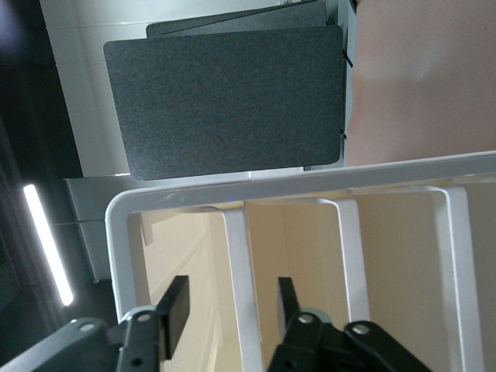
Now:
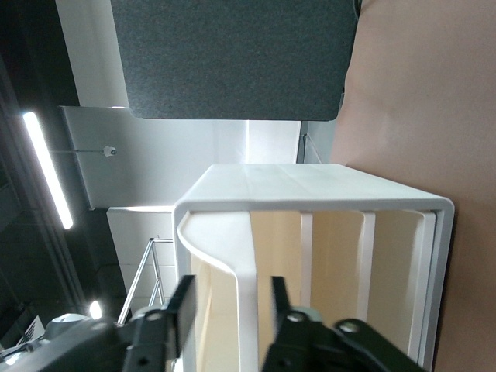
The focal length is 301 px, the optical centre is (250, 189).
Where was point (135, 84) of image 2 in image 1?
[134, 147]
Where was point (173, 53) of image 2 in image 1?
[169, 113]
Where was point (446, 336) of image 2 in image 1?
out of view
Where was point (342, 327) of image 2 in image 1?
on the gripper
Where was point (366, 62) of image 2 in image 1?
[376, 48]
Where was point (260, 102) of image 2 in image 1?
[259, 152]
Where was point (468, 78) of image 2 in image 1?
out of view
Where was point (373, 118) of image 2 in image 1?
[399, 104]
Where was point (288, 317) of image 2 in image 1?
on the gripper
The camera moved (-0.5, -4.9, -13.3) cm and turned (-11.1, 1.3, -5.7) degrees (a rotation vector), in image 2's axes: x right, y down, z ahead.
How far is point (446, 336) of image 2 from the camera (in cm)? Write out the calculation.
Match in image 1: out of view, so can't triangulate
Estimated depth: about 32.8 cm
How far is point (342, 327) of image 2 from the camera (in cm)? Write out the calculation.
Match in image 1: it moves with the camera, so can't triangulate
Estimated depth: about 10.9 cm
